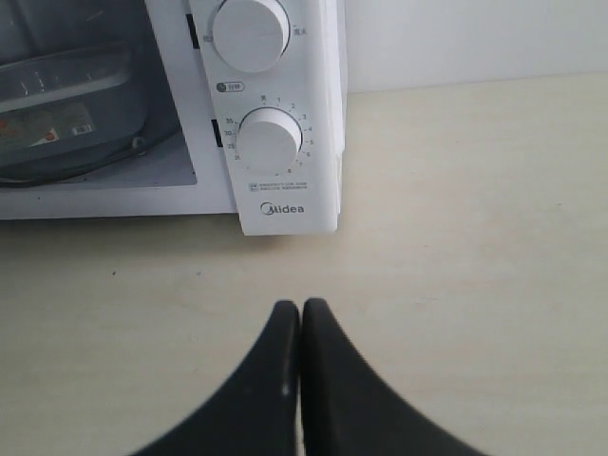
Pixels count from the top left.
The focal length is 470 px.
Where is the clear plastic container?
It is inside the microwave, seen through the door window.

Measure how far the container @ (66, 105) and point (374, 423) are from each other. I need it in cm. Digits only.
45.7

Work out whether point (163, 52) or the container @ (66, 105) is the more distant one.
container @ (66, 105)

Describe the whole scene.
A white microwave with two round knobs stands on a pale surface in front of a white wall, and a clear container can be seen inside it. The rest of the surface is mostly empty. A dark pointed gripper reaches in from the bottom of the view.

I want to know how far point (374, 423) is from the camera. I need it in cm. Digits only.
6.7

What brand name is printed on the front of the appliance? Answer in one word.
Midea

